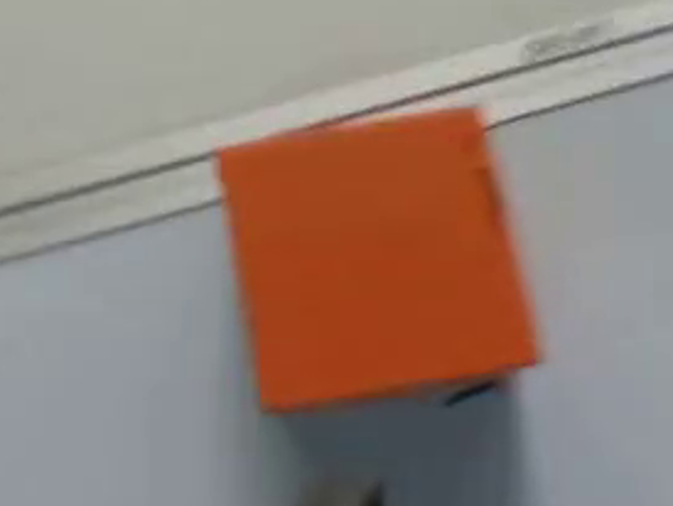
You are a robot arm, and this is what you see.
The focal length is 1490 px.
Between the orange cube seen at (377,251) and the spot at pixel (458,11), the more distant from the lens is the spot at pixel (458,11).
